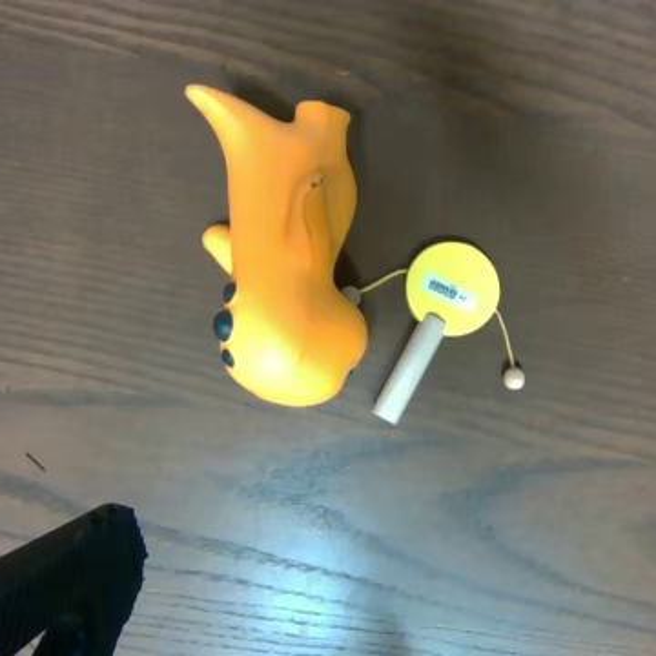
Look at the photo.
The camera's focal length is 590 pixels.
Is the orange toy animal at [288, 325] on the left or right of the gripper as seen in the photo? Left.
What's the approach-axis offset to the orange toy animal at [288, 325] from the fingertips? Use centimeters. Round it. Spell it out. Sixteen centimetres.
